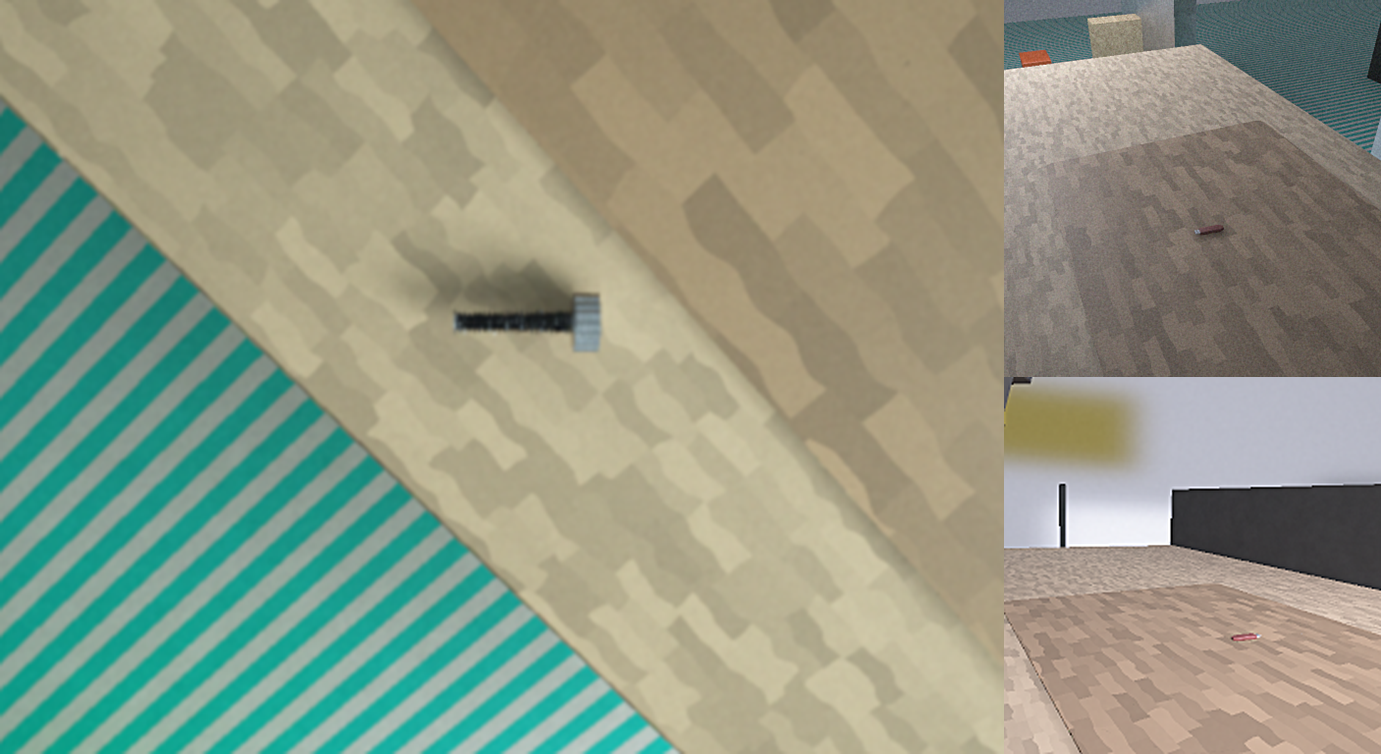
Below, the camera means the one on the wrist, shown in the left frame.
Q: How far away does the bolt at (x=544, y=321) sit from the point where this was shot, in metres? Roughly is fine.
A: 0.32 m
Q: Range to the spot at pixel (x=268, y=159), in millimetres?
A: 313 mm
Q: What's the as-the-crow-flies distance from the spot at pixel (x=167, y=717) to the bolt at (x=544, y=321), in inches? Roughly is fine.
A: 41 in
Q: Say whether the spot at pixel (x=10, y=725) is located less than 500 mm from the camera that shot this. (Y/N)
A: N
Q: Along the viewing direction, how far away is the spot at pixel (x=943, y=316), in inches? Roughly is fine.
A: 13 in
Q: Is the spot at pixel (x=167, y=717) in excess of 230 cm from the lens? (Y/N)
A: N
